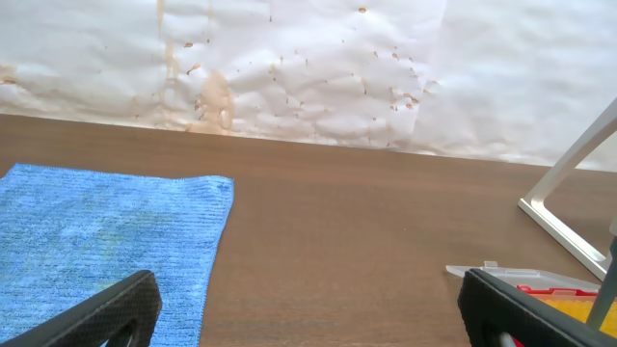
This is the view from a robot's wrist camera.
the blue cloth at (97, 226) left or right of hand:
left
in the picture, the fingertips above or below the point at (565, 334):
above
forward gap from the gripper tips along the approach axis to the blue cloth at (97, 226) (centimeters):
19.9
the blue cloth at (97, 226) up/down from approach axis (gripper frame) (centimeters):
down by 13.3
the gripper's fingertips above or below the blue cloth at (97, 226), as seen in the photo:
below
